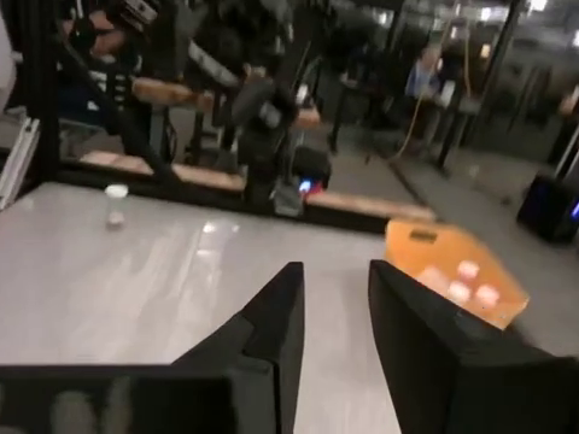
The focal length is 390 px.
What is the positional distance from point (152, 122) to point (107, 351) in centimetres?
146.7

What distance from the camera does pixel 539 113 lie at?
3.944 m

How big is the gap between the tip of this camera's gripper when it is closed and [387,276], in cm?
1.6

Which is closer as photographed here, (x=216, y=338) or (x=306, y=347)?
(x=216, y=338)

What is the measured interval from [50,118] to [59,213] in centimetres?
16.0

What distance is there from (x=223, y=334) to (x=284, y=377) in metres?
0.012

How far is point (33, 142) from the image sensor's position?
628 mm

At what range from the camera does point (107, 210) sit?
576mm

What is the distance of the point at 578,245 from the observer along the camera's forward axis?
317.1 cm

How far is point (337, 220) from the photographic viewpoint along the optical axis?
2.399ft

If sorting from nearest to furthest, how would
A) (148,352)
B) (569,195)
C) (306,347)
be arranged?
(148,352) → (306,347) → (569,195)

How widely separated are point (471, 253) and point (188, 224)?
44.5cm

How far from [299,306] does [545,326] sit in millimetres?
2423

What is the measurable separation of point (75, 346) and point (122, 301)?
0.248ft

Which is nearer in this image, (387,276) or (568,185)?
(387,276)

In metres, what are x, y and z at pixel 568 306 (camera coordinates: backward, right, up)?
(-2.233, 1.654, -0.532)

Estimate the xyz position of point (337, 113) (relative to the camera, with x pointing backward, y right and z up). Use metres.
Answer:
(-3.971, 0.488, 1.049)

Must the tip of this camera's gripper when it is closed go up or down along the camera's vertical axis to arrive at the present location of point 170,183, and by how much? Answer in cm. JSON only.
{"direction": "up", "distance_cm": 7.6}

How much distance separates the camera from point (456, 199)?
3588mm

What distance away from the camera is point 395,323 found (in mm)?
88

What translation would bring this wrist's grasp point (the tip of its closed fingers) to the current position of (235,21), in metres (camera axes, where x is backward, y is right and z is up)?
(-0.261, -0.066, 0.203)

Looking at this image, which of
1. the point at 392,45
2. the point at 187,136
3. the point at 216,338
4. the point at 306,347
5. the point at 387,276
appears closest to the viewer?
the point at 216,338

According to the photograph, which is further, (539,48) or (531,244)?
(539,48)

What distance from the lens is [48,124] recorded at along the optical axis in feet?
2.084

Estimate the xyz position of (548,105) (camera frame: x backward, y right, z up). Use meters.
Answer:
(-3.898, 2.674, 1.153)

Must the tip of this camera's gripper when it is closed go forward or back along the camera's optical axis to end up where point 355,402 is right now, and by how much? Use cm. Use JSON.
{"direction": "forward", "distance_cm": 27.4}

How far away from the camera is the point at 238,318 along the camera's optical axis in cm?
7.3
